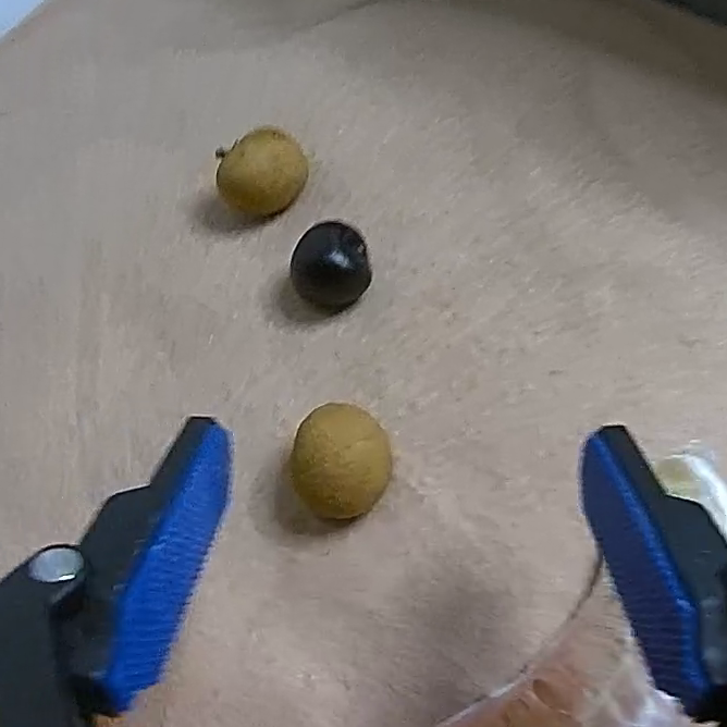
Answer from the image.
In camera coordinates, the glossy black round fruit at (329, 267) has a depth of 7.3in.
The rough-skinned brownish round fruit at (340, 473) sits 5.7in from the camera.
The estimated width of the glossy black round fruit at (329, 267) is 1.0in.
